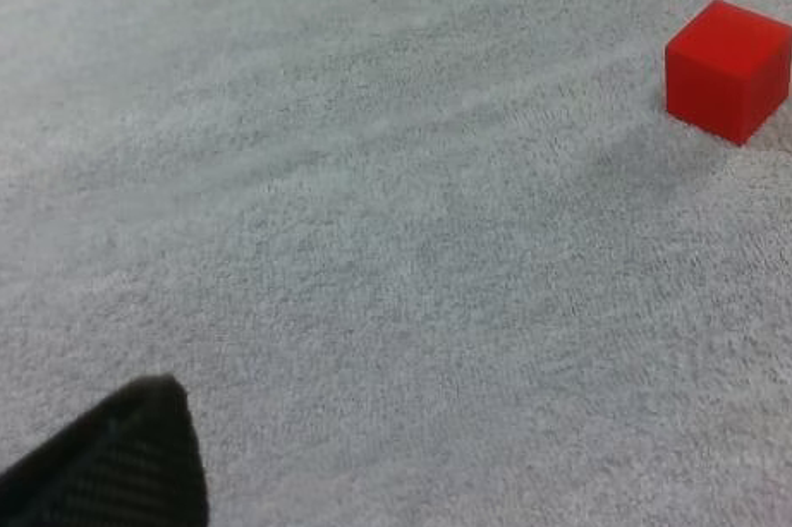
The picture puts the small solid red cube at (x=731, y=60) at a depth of 413 mm.
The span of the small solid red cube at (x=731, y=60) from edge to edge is 55 mm.
